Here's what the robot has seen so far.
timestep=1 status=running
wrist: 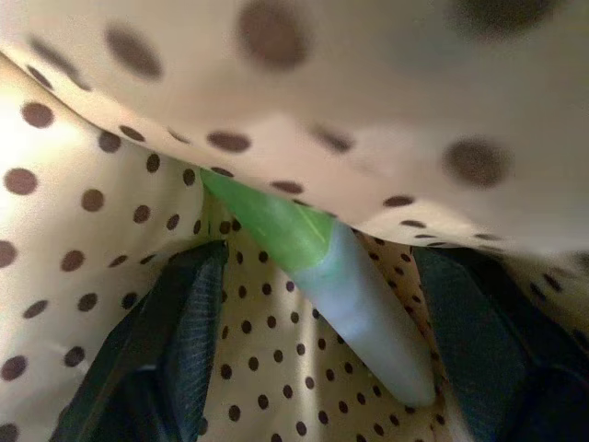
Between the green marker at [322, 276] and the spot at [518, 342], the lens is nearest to the spot at [518, 342].
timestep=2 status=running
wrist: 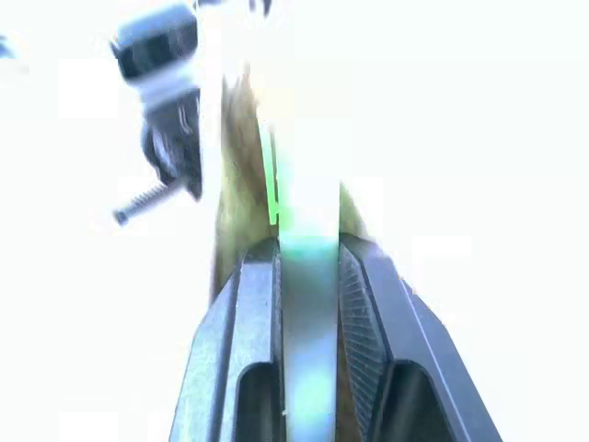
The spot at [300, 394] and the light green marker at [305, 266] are 39mm apart.
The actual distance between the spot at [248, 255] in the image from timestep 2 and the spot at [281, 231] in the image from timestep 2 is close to 12mm.
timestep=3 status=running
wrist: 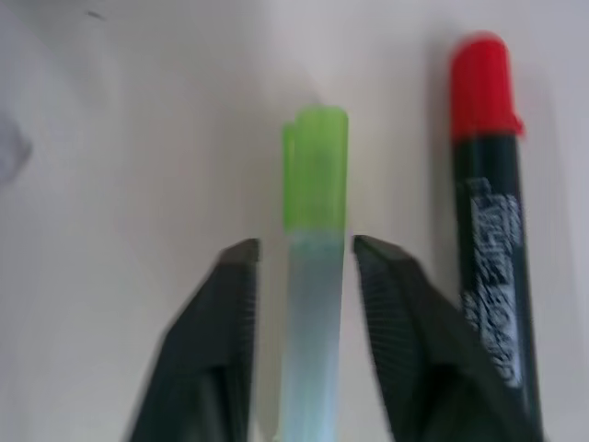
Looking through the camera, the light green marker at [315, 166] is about 99mm away.
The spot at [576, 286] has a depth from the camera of 110mm.
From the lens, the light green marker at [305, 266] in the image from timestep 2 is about 90mm away.
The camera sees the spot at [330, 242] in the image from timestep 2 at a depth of 89mm.
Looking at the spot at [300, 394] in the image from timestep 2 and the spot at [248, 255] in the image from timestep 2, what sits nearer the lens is the spot at [248, 255] in the image from timestep 2.
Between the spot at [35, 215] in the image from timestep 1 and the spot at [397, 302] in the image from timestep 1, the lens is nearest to the spot at [35, 215] in the image from timestep 1.
